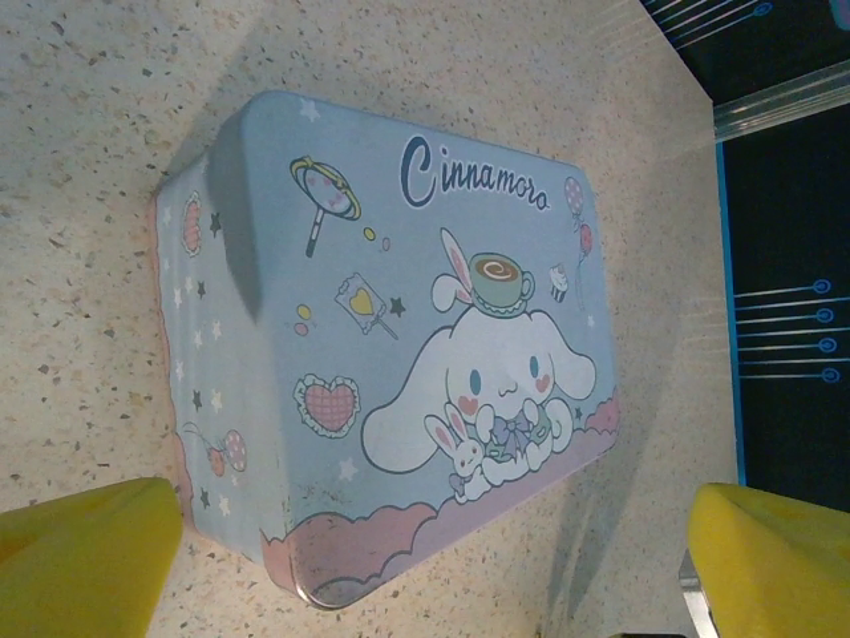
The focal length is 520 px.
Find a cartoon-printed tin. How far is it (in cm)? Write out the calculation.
Pixel: (399, 346)
Edge pixels: (361, 112), (415, 563)
Span in pixels = sqrt((415 - 361)**2 + (563 - 112)**2) = 454 px
Real span ~ 12.6 cm
Distance = focal length * real span / span in pixels = 520 * 12.6 / 454 = 14.4 cm
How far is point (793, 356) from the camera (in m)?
0.645
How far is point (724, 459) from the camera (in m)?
0.579
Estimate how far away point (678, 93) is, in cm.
59.4
